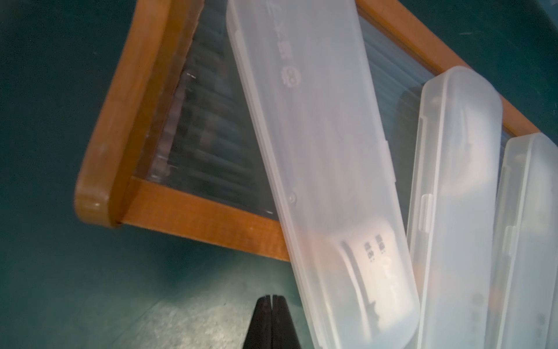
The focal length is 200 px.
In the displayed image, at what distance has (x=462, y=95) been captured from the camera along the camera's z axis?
5.43 inches

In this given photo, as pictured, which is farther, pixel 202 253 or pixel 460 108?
pixel 460 108

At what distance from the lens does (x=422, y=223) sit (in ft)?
0.442

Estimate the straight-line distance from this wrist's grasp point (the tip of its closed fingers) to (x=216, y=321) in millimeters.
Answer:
51

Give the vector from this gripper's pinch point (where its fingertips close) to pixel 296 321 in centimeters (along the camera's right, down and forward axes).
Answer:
(1.4, 3.7, 3.8)

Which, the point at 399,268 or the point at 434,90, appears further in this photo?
the point at 434,90

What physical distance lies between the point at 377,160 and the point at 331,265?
62 mm

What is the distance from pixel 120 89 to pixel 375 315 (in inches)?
5.76

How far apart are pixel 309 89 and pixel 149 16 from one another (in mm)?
71

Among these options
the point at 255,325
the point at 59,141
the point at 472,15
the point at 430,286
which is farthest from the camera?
the point at 472,15

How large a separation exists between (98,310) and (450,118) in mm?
239

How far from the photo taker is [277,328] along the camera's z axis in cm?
7.1

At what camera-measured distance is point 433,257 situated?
0.129 m

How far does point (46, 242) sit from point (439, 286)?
220 mm

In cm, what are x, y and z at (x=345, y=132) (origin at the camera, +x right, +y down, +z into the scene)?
(3.8, -2.7, 10.6)

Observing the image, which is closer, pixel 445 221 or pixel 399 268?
pixel 399 268

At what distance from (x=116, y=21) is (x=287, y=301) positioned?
180 millimetres

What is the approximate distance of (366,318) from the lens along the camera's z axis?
9.9cm

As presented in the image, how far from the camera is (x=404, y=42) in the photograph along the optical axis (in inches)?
6.02

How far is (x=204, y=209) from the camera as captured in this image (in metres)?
0.101

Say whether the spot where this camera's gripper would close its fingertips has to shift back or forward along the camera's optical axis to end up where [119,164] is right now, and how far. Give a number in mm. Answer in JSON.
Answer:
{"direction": "back", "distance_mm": 23}

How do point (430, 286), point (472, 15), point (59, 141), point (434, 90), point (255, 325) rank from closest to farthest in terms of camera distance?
1. point (255, 325)
2. point (59, 141)
3. point (430, 286)
4. point (434, 90)
5. point (472, 15)

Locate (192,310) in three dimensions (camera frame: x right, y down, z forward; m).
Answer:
(-0.049, 0.069, 0.114)

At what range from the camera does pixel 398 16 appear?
149mm

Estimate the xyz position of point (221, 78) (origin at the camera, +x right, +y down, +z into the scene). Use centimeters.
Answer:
(-3.2, -5.6, 11.2)

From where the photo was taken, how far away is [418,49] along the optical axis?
6.20 inches

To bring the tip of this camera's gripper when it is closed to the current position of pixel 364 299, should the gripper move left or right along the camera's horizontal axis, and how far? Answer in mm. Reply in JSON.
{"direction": "right", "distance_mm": 44}
